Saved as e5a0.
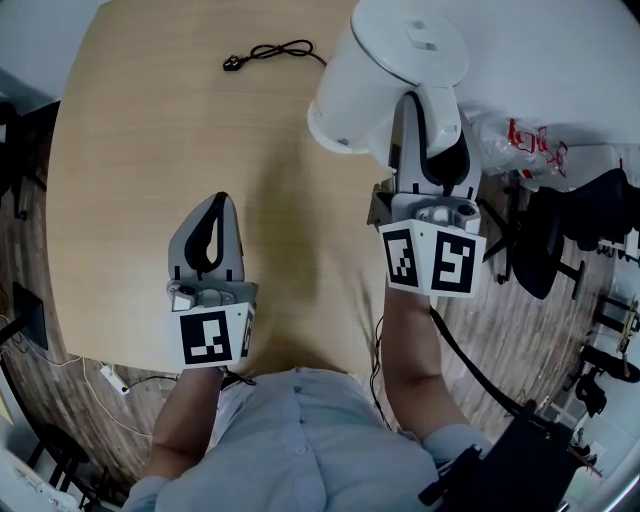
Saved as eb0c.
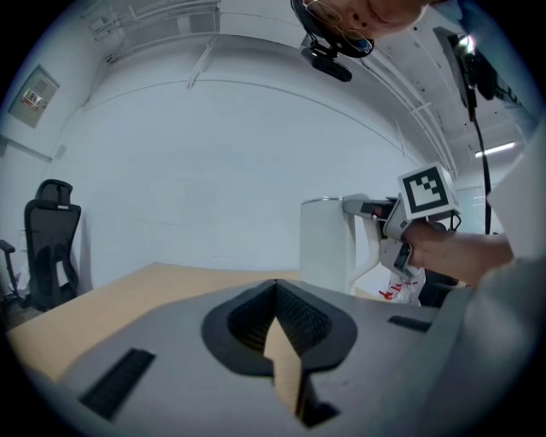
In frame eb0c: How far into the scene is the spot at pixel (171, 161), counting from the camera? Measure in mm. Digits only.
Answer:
599
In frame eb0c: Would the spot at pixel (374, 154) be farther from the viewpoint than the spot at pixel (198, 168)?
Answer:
Yes
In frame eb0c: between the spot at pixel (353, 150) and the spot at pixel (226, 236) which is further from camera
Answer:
spot at pixel (353, 150)
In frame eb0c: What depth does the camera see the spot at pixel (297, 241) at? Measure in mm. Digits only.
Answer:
781
